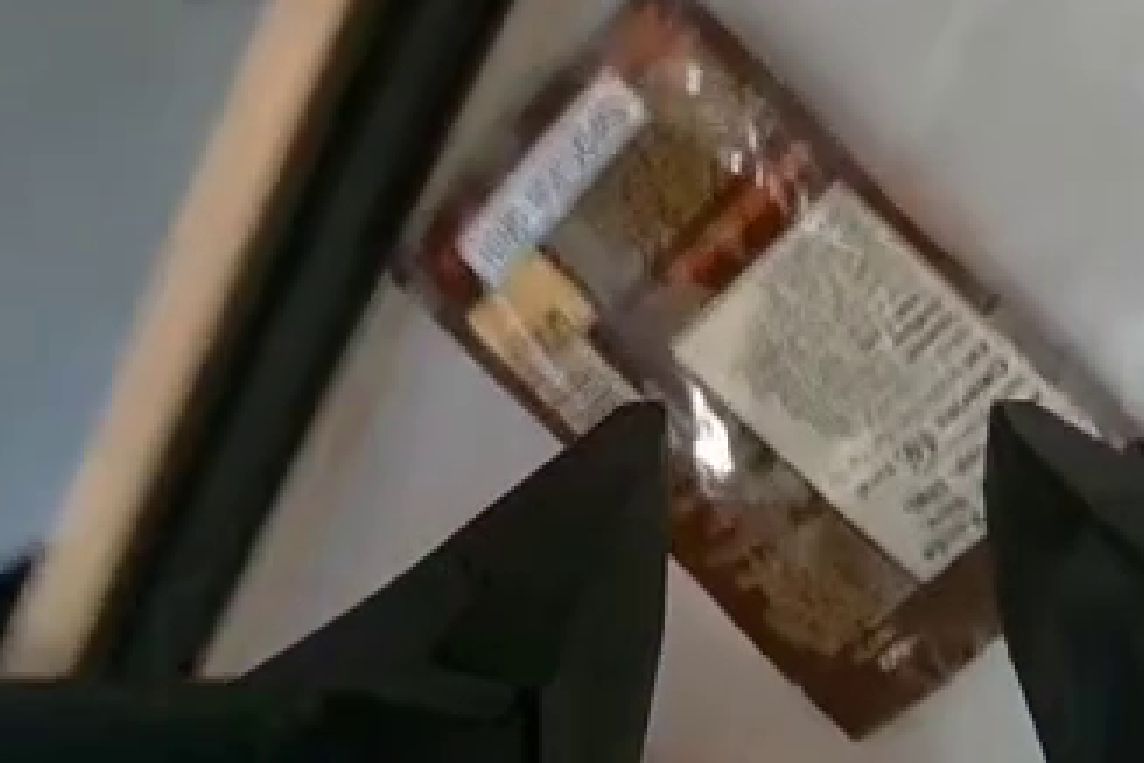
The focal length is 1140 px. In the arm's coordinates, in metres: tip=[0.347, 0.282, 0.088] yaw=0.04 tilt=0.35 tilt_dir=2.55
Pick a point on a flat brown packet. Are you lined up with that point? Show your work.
Flat brown packet: at (781, 337)
Where the gripper would land: (939, 308)
Error right in the picture ≈ -0.025 m
Error up in the picture ≈ -0.005 m
Picture right, in the arm's axes = (cos(yaw), sin(yaw)) = (cos(0.04), sin(0.04)) = (0.999, 0.040)
Picture up, in the arm's axes = (-sin(yaw), cos(yaw)) = (-0.040, 0.999)
Move = error right × picture right + error up × picture up = -0.025 × (0.999, 0.040) + (-0.005) × (-0.040, 0.999) = (-0.025, -0.006) m
Target = tip + move = (0.347, 0.282) + (-0.025, -0.006) = (0.322, 0.276) m
Length of the move = √((-0.025)² + (-0.006)²) = 0.026 m
Lined up (within 0.02 m)? 0.026 ≥ 0.02, so no
